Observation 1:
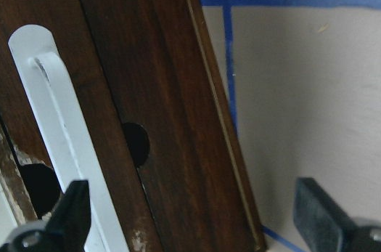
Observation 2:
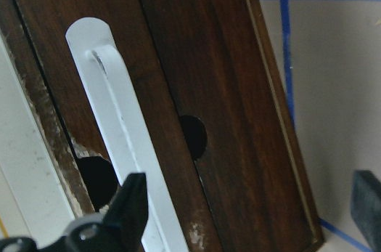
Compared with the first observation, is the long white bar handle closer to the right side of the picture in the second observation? yes
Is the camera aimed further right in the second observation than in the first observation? no
